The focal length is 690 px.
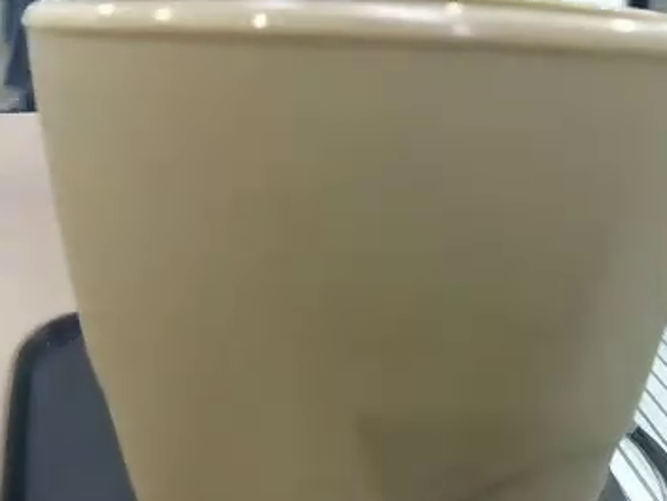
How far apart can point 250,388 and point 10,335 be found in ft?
1.403

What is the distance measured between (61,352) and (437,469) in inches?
15.89

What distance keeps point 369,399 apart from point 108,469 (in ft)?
1.083

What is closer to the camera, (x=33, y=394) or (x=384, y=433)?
(x=384, y=433)

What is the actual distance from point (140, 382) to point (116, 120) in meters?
0.028

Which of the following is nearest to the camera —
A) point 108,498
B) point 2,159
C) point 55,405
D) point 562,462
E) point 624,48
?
point 624,48

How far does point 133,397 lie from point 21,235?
1.730 ft

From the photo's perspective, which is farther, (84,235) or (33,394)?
(33,394)

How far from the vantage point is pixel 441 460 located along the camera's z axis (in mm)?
67

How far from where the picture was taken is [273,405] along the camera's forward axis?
0.210 ft

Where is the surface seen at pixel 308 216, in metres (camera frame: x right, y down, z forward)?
(-0.002, -0.003, 0.056)

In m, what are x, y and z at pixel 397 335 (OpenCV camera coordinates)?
(0.006, 0.007, 0.060)

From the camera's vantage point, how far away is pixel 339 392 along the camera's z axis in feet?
0.205

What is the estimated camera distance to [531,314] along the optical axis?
0.061m

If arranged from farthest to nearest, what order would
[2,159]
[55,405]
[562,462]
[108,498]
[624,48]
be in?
[2,159], [55,405], [108,498], [562,462], [624,48]

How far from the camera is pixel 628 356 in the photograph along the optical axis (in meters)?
0.069

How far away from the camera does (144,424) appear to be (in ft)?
0.241

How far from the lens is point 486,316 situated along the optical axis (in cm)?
6.0

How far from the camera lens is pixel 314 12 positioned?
0.166 feet

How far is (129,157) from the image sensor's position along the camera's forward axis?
0.189 ft

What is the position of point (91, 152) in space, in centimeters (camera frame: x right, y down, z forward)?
(-2.2, -0.9, 5.9)

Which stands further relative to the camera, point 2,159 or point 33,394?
point 2,159
